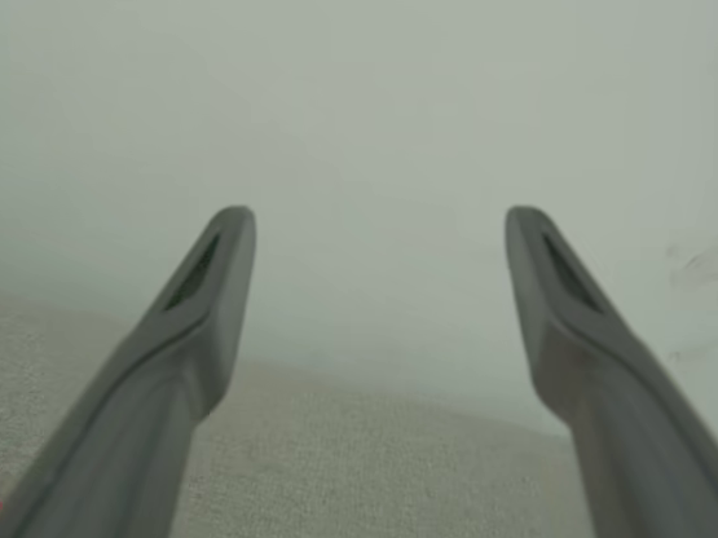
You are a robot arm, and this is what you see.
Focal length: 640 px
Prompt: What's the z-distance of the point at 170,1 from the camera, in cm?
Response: 52.7 centimeters

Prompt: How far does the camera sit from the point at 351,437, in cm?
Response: 40.4 centimeters

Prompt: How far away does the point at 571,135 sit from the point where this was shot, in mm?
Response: 544 millimeters

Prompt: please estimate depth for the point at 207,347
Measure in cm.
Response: 8.7 centimeters

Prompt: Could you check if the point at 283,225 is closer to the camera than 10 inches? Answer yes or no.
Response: No

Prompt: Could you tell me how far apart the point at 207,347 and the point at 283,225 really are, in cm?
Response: 51.2 centimeters

